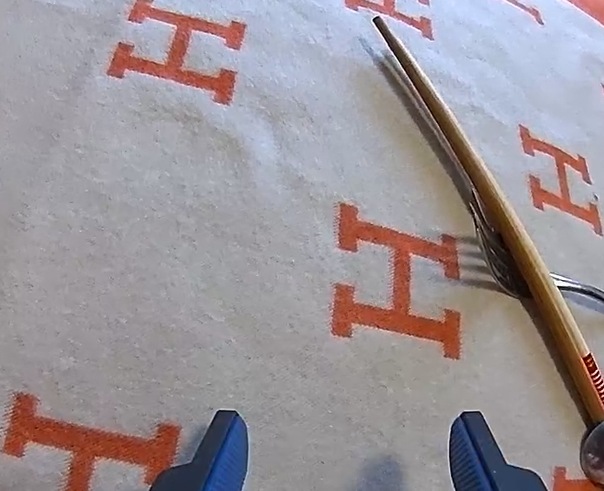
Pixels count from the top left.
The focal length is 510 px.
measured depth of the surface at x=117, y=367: 13cm
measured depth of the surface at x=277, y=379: 14cm
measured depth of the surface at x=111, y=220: 14cm
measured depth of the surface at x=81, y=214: 14cm
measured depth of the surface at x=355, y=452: 14cm
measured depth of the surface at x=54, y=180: 14cm
